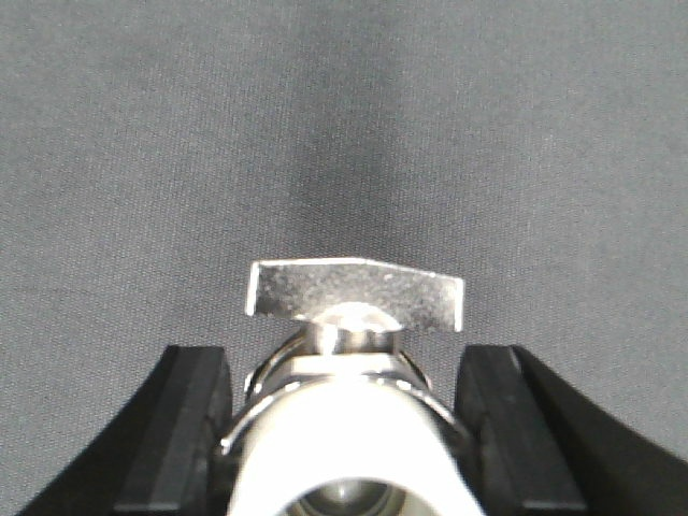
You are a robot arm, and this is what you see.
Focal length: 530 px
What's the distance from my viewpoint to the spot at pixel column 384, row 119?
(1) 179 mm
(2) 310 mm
(2) 310 mm
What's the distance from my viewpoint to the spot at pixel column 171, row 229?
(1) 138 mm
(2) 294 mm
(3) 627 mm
(2) 294 mm
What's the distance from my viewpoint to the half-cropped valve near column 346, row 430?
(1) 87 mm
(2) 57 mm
(1) 87 mm
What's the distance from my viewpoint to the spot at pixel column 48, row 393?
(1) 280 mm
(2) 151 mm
(1) 280 mm
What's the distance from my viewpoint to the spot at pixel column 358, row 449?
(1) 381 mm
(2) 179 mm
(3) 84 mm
(3) 84 mm
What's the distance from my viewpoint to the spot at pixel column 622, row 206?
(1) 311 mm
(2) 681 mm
(1) 311 mm
